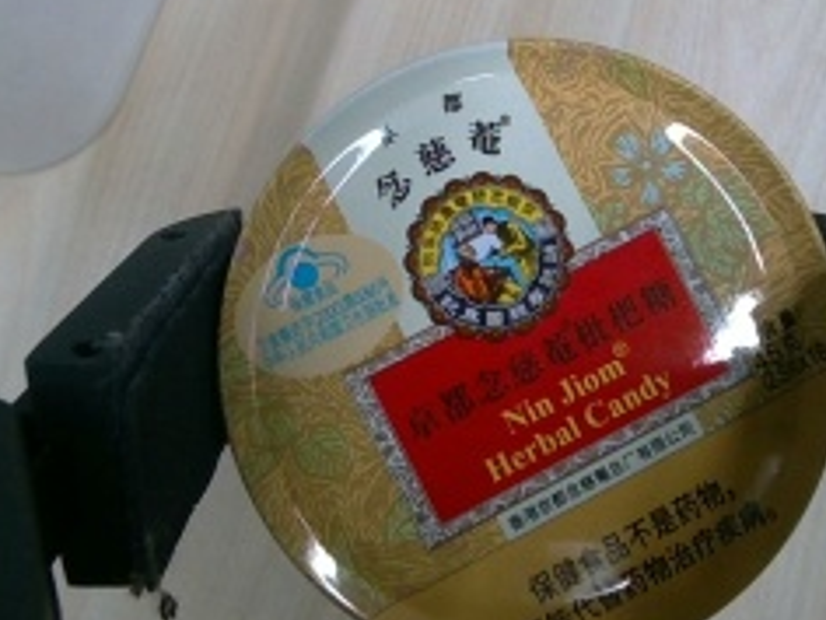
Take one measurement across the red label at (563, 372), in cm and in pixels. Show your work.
Actual size ≈ 3.4 cm
Edge pixels: (407, 455), (692, 304)
Size in the image = √((692 − 407)² + (455 − 304)²) = 323 px
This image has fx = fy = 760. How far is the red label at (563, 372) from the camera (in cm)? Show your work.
Depth = focal length × actual size ÷ size in the image = 760 × 3.4 ÷ 323 = 8.0 cm
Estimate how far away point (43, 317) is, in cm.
18.1
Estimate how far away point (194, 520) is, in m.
0.176
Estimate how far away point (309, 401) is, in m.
0.080
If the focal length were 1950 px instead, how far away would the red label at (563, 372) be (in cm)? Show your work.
Depth = focal length × actual size ÷ size in the image = 1950 × 3.4 ÷ 323 = 20.5 cm
